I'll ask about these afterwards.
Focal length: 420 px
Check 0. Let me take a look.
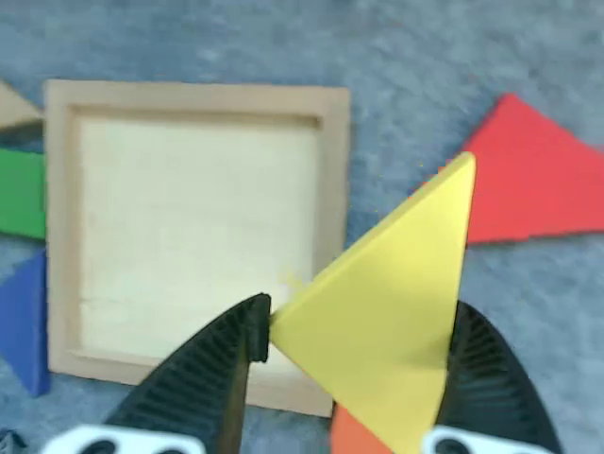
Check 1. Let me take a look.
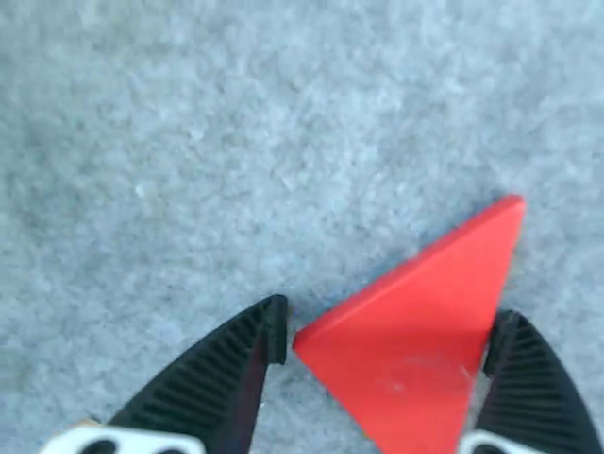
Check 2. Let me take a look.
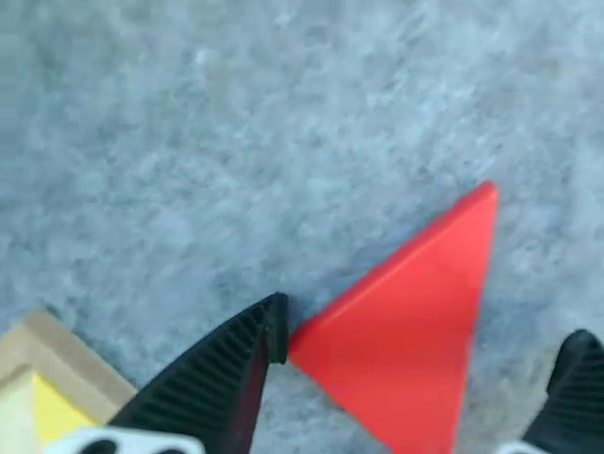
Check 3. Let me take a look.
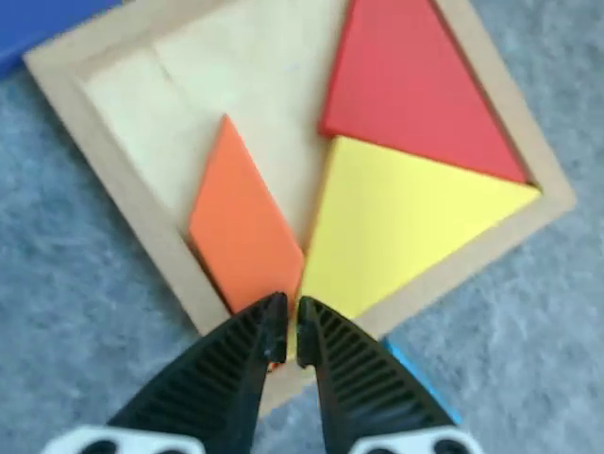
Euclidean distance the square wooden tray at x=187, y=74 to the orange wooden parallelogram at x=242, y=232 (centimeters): 4.6
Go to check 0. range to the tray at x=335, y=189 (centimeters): 15.5
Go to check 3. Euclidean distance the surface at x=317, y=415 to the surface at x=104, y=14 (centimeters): 12.8
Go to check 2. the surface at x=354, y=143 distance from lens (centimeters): 10.0
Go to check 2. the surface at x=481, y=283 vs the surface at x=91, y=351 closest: surface at x=481, y=283
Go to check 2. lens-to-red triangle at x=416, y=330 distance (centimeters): 10.8
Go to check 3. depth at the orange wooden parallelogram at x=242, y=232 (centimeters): 11.6
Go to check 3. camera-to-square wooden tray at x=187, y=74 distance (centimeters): 11.8
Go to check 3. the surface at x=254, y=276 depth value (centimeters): 11.7
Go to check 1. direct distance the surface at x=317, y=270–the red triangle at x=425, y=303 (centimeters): 2.9
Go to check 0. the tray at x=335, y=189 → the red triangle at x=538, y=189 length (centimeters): 6.9
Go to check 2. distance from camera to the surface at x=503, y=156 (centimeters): 10.0
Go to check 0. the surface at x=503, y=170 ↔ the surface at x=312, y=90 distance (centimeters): 7.2
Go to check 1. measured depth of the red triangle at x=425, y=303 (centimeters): 10.6
